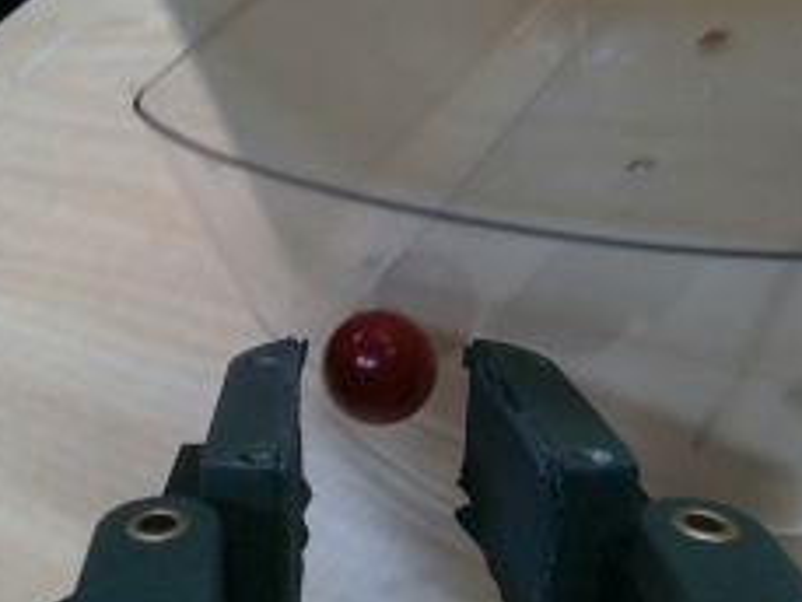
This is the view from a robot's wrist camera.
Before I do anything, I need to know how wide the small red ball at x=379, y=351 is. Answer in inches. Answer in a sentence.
The small red ball at x=379, y=351 is roughly 0.7 in across.
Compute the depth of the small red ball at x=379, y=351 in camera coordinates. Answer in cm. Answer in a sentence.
From the lens, the small red ball at x=379, y=351 is about 12.0 cm away.
